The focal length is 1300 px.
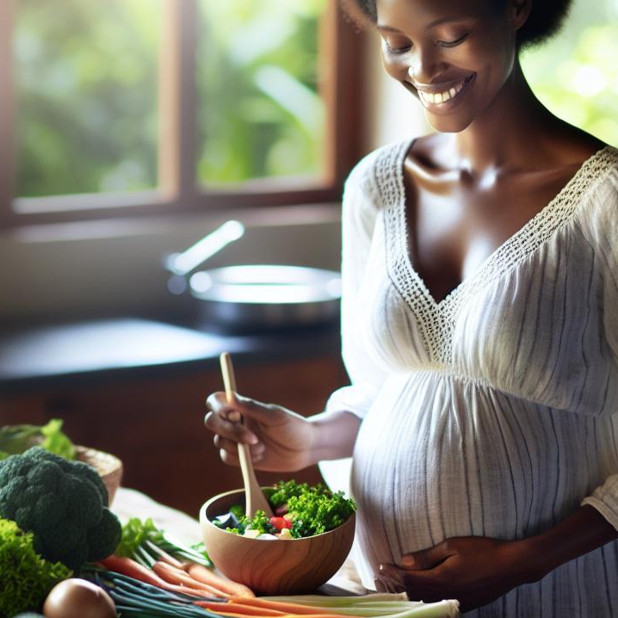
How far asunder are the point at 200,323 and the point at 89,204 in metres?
0.53

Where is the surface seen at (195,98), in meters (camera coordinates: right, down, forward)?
(-0.33, -0.61, 3.77)

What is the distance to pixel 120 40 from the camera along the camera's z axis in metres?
6.99

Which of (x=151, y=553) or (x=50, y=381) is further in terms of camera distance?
(x=50, y=381)

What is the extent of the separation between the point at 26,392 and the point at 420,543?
4.79 feet

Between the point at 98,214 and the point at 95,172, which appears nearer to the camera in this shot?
the point at 98,214

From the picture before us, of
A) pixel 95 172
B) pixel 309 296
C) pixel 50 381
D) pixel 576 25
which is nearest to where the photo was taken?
pixel 50 381

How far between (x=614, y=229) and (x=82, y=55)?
5.66 metres

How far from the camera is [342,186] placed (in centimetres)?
410

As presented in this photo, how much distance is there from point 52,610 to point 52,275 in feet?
7.41

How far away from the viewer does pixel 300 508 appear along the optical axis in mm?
1493

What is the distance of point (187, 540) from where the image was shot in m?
1.74

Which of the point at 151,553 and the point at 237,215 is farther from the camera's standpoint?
the point at 237,215

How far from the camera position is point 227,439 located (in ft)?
5.37

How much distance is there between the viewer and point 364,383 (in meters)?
1.82

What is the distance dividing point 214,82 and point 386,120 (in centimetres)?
347

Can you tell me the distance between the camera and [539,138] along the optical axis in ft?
5.39

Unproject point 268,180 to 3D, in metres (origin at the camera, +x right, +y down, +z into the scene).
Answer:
(-0.12, -0.40, 4.06)

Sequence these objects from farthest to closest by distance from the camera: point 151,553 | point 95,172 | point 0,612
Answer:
1. point 95,172
2. point 151,553
3. point 0,612

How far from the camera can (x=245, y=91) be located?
656 centimetres

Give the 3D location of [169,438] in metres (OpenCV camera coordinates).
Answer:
(-0.33, 0.31, 3.11)

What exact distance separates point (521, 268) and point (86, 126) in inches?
222

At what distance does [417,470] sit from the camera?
1.60 meters
